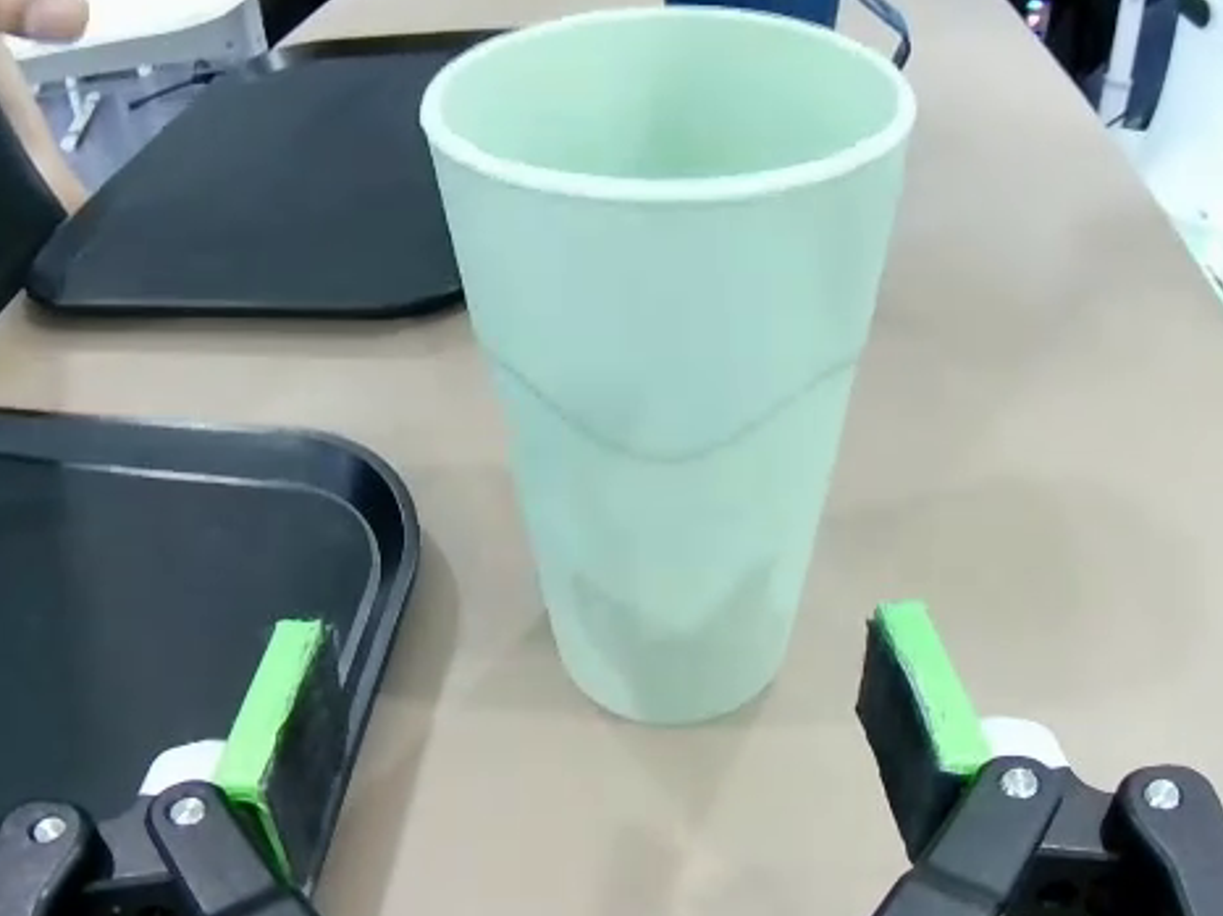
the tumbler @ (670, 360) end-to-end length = 14.6 centimetres.
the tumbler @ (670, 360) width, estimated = 7.1 centimetres.
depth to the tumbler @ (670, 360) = 15.1 centimetres.
